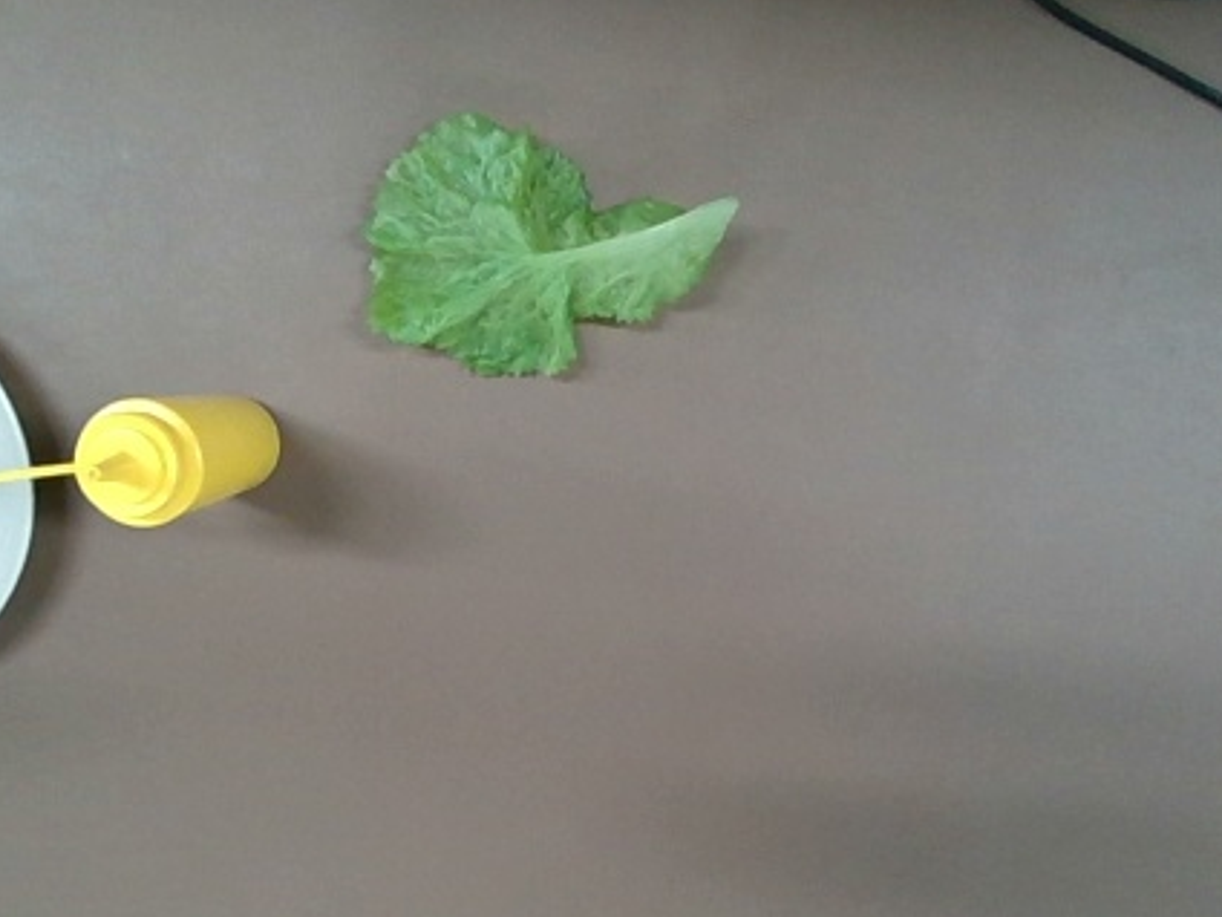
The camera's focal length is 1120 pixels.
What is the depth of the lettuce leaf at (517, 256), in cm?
52.4
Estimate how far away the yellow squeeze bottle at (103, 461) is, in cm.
40.9
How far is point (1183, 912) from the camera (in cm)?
58.2
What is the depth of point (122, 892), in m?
0.593
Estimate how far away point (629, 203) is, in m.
0.529
